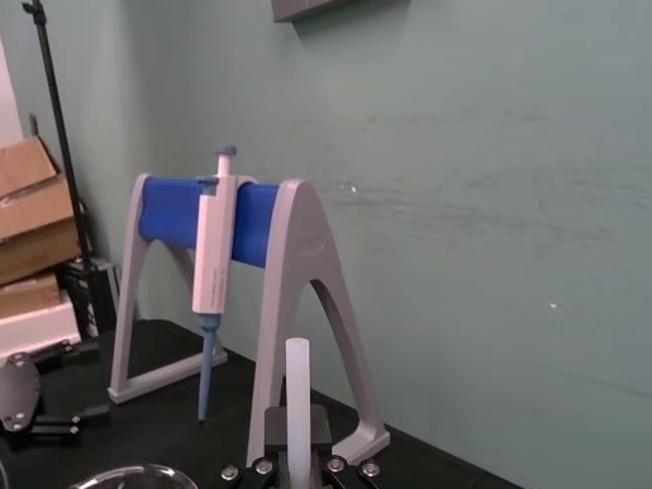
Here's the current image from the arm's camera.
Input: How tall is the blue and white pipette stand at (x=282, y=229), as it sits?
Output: roughly 267 mm
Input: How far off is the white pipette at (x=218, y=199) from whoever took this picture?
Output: roughly 422 mm
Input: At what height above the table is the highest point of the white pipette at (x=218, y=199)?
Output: roughly 287 mm
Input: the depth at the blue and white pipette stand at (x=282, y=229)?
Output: roughly 380 mm
